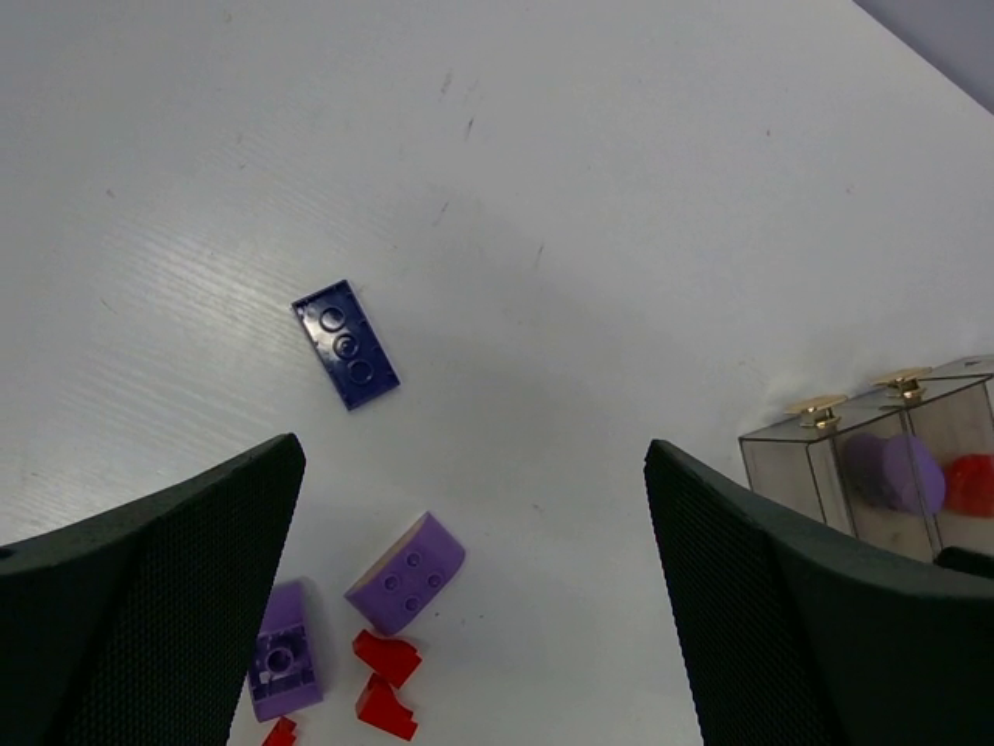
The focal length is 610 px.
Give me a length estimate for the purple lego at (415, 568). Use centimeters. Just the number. 5.9
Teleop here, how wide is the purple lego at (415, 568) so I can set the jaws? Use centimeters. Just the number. 3.4
